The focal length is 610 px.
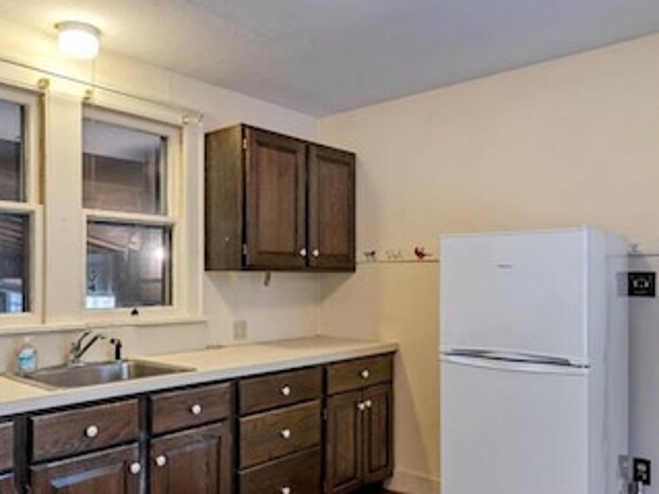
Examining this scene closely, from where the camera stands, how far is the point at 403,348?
3.65 metres

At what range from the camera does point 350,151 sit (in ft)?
12.9

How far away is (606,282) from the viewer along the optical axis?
8.12ft

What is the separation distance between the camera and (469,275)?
2580 millimetres

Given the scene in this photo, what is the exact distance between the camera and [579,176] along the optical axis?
10.0 ft

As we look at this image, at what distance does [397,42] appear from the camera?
9.42ft

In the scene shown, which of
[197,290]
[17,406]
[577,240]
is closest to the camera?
[17,406]

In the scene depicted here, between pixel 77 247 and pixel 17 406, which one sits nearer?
pixel 17 406

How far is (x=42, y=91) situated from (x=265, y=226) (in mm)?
1245

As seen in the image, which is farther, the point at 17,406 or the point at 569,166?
the point at 569,166

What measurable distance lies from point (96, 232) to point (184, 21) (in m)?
1.10

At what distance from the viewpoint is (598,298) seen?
2.37 meters

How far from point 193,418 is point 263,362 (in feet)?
1.44

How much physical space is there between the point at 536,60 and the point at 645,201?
884 mm

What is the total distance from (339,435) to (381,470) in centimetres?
49

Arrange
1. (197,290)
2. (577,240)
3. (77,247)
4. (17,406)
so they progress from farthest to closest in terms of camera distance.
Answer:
(197,290)
(77,247)
(577,240)
(17,406)

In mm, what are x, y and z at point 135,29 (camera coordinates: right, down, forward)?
(-852, -939, 2676)

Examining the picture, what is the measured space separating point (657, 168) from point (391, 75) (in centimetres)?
137

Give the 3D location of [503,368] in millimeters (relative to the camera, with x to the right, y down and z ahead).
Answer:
(695, 497, 2461)

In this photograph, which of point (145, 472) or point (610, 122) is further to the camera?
point (610, 122)

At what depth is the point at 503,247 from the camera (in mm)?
2488

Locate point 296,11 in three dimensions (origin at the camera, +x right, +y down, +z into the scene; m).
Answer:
(-0.14, -0.95, 2.54)

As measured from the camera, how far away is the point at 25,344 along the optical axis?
2535mm
